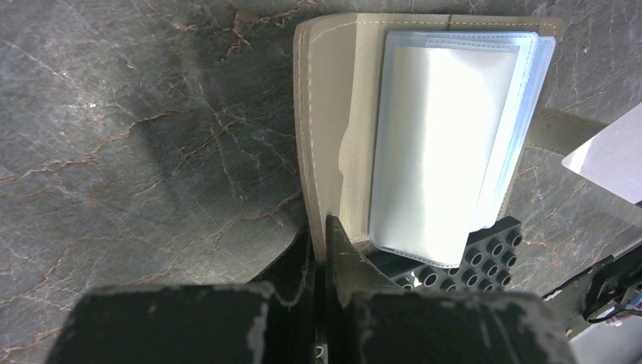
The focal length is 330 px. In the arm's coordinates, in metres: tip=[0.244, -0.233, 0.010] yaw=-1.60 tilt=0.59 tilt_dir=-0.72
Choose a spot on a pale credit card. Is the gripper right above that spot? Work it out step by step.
Pale credit card: at (613, 155)
Going straight down, the gripper lands at: (318, 219)
Error right in the image ≈ 0.105 m
Error up in the image ≈ 0.035 m
Image right, in the arm's axes = (cos(yaw), sin(yaw)) = (cos(-1.60), sin(-1.60)) = (-0.029, -1.000)
Image up, in the arm's axes = (-sin(yaw), cos(yaw)) = (1.000, -0.029)
Move = error right × image right + error up × image up = 0.105 × (-0.029, -1.000) + 0.035 × (1.000, -0.029) = (0.032, -0.106) m
Target = tip + move = (0.244, -0.233) + (0.032, -0.106) = (0.276, -0.339) m
Distance to move = √(0.032² + (-0.106)²) = 0.111 m
Lined up (within 0.02 m)? 0.111 ≥ 0.02, so no
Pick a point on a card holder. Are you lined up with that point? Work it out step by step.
Card holder: at (328, 114)
Going straight down, the gripper lands at: (318, 219)
Error right in the image ≈ -0.002 m
Error up in the image ≈ 0.053 m
Image right, in the arm's axes = (cos(yaw), sin(yaw)) = (cos(-1.60), sin(-1.60)) = (-0.029, -1.000)
Image up, in the arm's axes = (-sin(yaw), cos(yaw)) = (1.000, -0.029)
Move = error right × image right + error up × image up = -0.002 × (-0.029, -1.000) + 0.053 × (1.000, -0.029) = (0.053, 0.000) m
Target = tip + move = (0.244, -0.233) + (0.053, 0.000) = (0.297, -0.233) m
Distance to move = √(0.053² + 0.000²) = 0.053 m
Lined up (within 0.02 m)? 0.053 ≥ 0.02, so no
